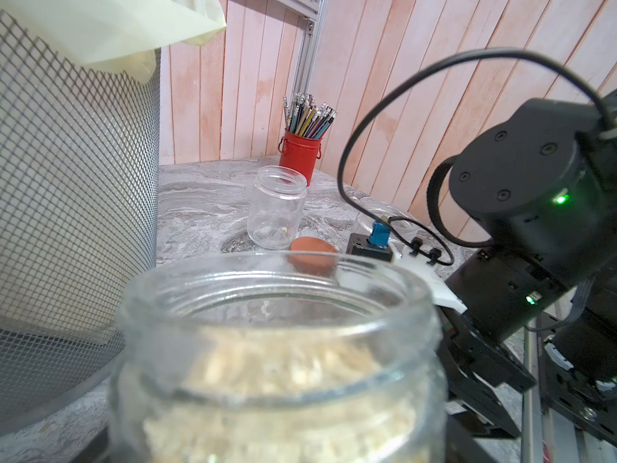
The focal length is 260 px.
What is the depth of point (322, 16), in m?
0.721
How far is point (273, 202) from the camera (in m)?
0.356
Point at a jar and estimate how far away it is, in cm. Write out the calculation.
Pixel: (280, 184)
Opposite edges: (249, 202), (302, 213)
Span in pixels = sqrt((302 - 249)^2 + (213 - 202)^2) = 54 px
Actual span ≈ 7.8 cm
Depth = focal length * actual span / span in pixels = 260 * 7.8 / 54 = 37.6 cm
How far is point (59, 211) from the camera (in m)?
0.115
